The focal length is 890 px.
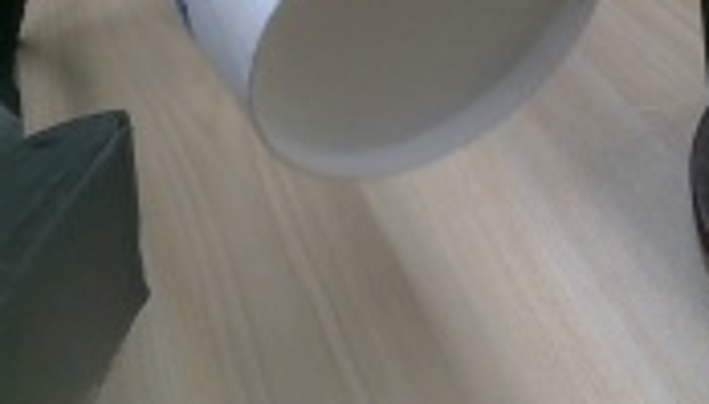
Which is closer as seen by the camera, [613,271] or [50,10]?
[613,271]

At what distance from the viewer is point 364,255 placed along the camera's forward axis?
10.04 inches

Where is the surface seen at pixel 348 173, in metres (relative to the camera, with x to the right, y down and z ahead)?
(-0.001, -0.004, 0.124)

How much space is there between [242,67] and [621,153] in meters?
0.17

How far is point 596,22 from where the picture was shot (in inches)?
10.98

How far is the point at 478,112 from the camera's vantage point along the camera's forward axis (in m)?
0.13

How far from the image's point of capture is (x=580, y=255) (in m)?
0.23

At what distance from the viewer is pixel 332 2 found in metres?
0.10

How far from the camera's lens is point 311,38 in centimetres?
10.1

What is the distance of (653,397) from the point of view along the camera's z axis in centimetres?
20.3

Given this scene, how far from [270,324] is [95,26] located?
7.37 inches

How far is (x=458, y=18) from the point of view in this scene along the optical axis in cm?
11.2

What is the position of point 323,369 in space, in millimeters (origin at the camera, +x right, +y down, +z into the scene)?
(-8, 43, 238)

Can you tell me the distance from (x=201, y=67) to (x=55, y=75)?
0.234 feet

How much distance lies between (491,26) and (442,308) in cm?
13.0

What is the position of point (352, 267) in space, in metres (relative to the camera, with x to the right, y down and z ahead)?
(0.000, 0.018, 0.254)

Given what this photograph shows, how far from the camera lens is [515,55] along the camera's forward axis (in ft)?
0.41

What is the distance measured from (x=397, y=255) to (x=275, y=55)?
15.6cm

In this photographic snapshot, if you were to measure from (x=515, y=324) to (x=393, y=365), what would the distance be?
0.03 metres
